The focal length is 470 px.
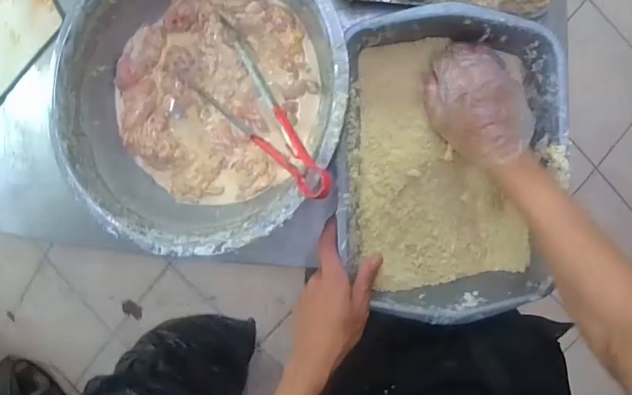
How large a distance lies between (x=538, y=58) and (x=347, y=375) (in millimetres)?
453

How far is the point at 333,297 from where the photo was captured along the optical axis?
493mm

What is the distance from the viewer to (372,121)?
536 millimetres

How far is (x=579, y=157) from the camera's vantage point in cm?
132.3

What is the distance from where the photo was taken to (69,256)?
4.949 ft

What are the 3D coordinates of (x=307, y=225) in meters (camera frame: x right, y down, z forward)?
(-0.011, 0.038, 0.643)

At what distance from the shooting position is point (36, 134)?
0.669 meters

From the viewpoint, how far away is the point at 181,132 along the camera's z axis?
0.622 metres

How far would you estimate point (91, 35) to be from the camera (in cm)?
54.1

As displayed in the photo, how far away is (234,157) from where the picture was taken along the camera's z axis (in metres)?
0.601

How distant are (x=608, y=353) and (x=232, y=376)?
1.136 metres

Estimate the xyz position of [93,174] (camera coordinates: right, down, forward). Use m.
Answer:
(-0.281, -0.024, 0.547)

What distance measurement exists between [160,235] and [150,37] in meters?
0.274

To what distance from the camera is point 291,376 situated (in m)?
0.463

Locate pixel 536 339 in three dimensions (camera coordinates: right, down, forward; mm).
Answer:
(255, 172, 497)
